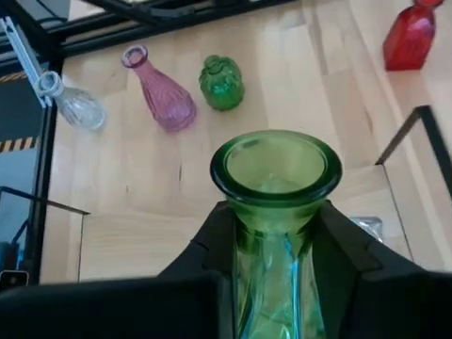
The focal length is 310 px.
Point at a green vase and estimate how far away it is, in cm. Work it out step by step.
Position in the image: (221, 85)
Edge pixels: (215, 55), (227, 110)
Span in pixels = √((227 − 215)² + (110 − 55)²) = 56 px
Physical span ≈ 8.2 cm
Distance from the camera = focal length × physical span / span in pixels = 310 × 8.2 / 56 = 45.4 cm
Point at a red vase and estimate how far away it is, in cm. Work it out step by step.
Position in the image: (410, 39)
Edge pixels: (391, 28), (432, 40)
Span in pixels = √((432 − 391)² + (40 − 28)²) = 43 px
Physical span ≈ 5.7 cm
Distance from the camera = focal length × physical span / span in pixels = 310 × 5.7 / 43 = 41.1 cm
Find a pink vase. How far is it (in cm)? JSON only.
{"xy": [170, 104], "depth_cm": 45.0}
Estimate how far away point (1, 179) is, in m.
1.504
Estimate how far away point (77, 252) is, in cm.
45.3
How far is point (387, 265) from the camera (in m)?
0.063
